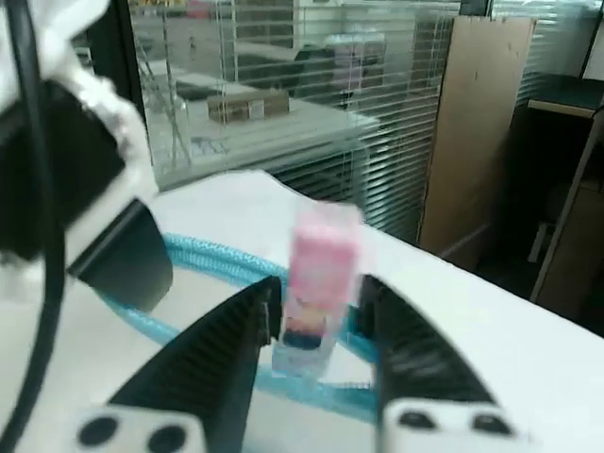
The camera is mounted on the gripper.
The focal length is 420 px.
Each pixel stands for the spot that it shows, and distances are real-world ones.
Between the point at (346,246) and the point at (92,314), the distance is 35.7 cm.
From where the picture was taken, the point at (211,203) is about 60.5 cm away.
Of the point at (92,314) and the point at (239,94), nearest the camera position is the point at (92,314).
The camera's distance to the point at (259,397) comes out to 32.1 cm.
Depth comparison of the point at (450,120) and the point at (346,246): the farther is the point at (450,120).
